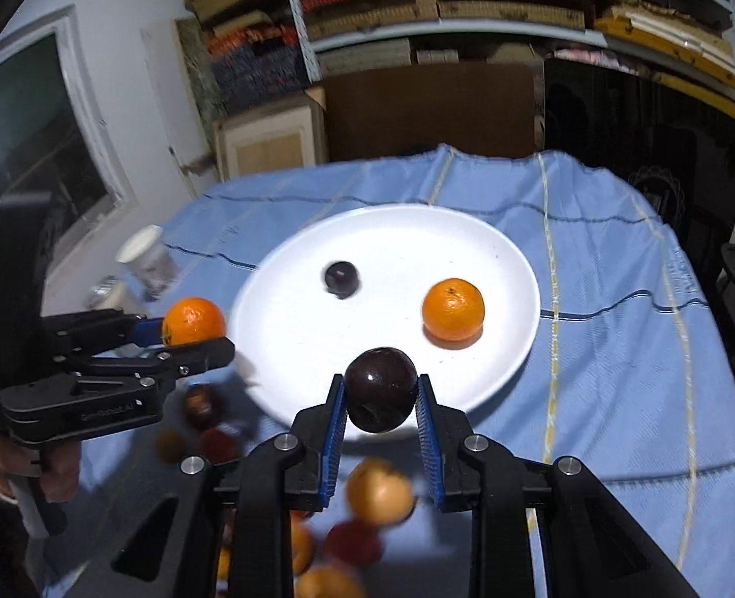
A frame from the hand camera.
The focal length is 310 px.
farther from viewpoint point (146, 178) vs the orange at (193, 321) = point (146, 178)
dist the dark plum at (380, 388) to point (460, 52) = 131.9 centimeters
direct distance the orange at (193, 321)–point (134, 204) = 143.0 centimeters
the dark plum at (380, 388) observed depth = 10.6 centimeters
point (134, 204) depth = 110.5 centimeters
